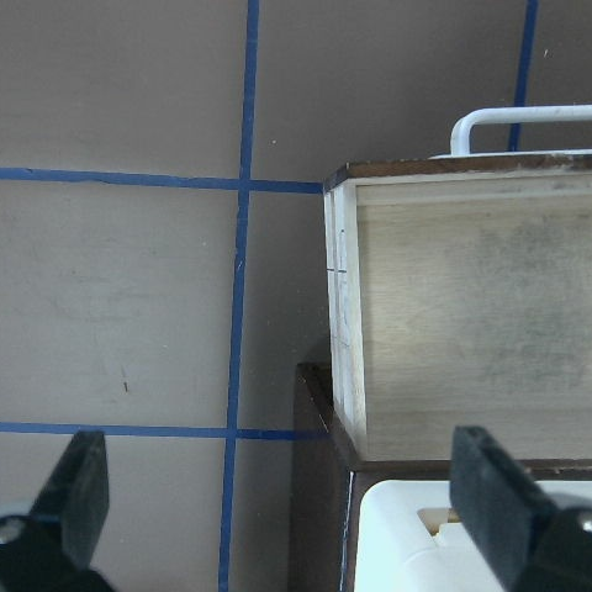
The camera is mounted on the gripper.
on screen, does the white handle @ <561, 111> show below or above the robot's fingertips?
Above
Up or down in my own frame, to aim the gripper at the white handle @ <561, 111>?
up
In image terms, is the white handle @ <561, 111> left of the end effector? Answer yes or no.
No
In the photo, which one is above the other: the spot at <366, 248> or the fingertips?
The spot at <366, 248>
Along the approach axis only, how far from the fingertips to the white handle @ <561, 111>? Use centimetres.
24.7
